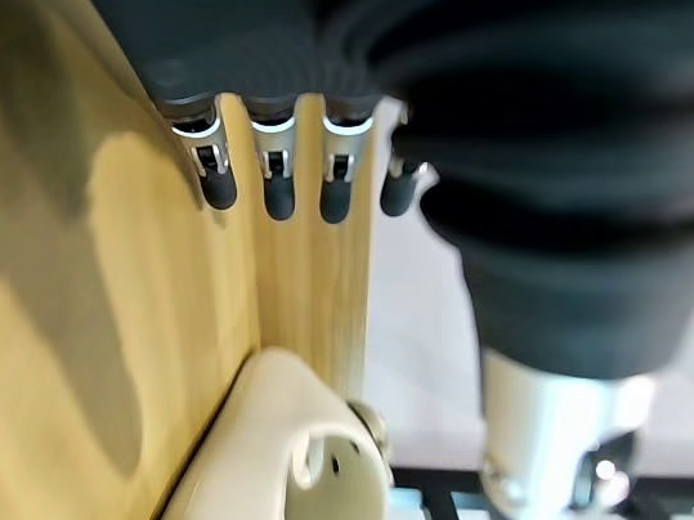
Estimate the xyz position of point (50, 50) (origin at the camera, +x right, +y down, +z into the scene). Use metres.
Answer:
(-0.062, -0.044, 0.082)

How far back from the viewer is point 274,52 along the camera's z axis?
63 millimetres

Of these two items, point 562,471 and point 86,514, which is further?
point 86,514

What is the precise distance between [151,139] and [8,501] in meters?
0.10

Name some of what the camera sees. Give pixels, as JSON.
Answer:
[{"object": "cream slipper", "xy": [289, 478]}]

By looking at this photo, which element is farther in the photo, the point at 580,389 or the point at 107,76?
the point at 107,76

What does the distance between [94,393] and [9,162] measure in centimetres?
6.1

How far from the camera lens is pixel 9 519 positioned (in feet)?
0.26

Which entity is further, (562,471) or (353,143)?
(353,143)

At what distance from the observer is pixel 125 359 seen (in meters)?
0.12

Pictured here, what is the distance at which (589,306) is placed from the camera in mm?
51

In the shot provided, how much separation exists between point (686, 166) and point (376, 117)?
10.24 inches

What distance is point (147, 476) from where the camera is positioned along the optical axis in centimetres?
13.5

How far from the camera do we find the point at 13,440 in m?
0.08

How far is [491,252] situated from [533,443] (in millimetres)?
39

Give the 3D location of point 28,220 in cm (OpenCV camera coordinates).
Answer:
(-6.5, -0.8, 8.0)

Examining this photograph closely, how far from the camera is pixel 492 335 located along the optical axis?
6.3 cm

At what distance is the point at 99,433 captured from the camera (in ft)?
0.35
